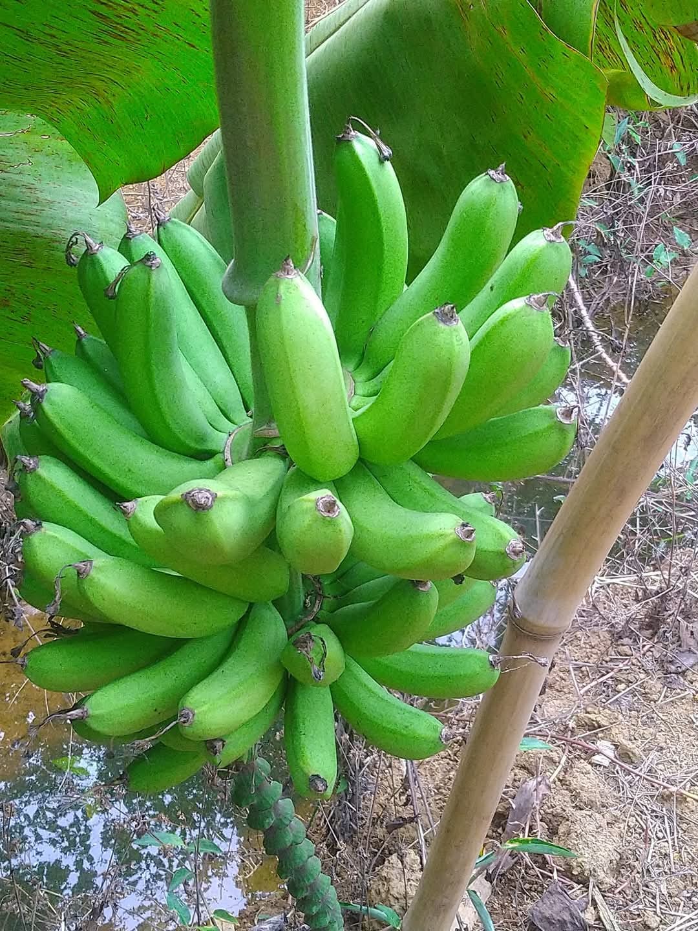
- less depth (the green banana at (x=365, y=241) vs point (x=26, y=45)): The green banana at (x=365, y=241)
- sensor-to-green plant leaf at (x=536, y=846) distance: 110.0 cm
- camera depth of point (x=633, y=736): 149.5 cm
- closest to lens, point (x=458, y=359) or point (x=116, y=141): Point (x=458, y=359)
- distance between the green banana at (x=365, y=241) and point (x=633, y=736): 99.6 cm
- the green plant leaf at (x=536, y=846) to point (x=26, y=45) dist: 82.8 cm
